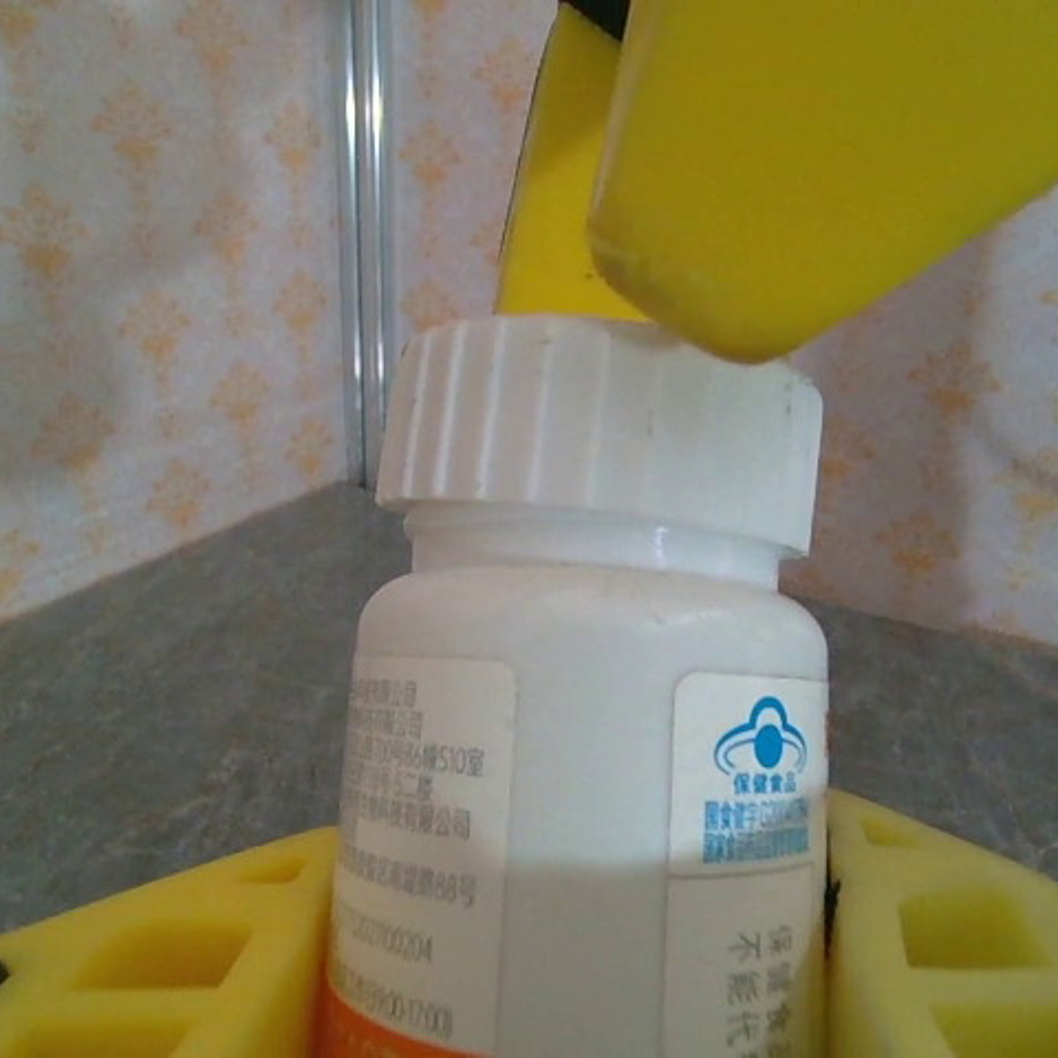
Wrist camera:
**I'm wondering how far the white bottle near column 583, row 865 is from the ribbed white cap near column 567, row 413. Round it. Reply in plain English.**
The white bottle near column 583, row 865 lies at a distance from the ribbed white cap near column 567, row 413 of about 3 centimetres.

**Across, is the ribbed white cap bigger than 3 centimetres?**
No.

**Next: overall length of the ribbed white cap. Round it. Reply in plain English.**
The true length of the ribbed white cap, not its pixel size, is 4 centimetres.

